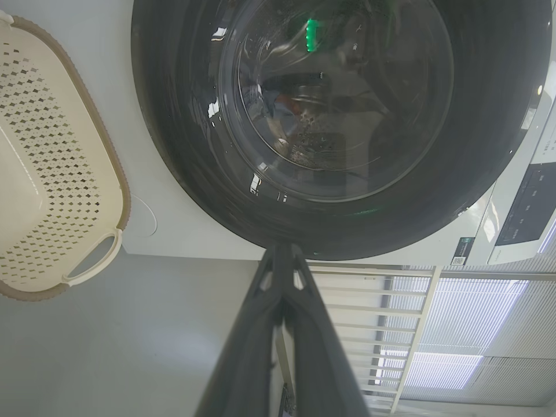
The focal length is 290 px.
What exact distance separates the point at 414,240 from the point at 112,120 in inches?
18.94

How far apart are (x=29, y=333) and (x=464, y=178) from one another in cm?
66.0

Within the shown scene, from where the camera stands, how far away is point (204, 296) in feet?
3.333

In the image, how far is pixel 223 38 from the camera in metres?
0.341

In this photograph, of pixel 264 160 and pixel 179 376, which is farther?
pixel 179 376

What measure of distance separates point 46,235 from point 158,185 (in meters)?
0.176

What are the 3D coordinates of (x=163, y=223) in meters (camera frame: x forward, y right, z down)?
(0.535, -0.214, 0.029)

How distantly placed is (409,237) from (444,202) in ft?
0.224

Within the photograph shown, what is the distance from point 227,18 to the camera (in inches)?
13.05

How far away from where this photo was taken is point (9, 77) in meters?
0.350

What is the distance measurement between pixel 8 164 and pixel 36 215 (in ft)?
0.281

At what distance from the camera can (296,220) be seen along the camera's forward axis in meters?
0.428

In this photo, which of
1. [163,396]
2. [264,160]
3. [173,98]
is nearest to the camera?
[173,98]

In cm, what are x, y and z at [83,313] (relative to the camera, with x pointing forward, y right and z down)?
(52.5, -35.7, 19.3)

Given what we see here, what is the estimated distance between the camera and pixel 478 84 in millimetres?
298

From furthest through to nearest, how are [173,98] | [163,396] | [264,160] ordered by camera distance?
1. [163,396]
2. [264,160]
3. [173,98]

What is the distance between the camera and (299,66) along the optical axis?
37.8cm

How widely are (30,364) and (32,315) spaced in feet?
0.235

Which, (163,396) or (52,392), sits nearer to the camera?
(52,392)

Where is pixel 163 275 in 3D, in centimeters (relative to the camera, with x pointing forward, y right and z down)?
(77.8, -31.0, 18.4)

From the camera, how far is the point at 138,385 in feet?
2.212

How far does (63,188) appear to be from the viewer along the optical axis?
0.446m

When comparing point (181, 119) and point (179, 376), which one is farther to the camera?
point (179, 376)
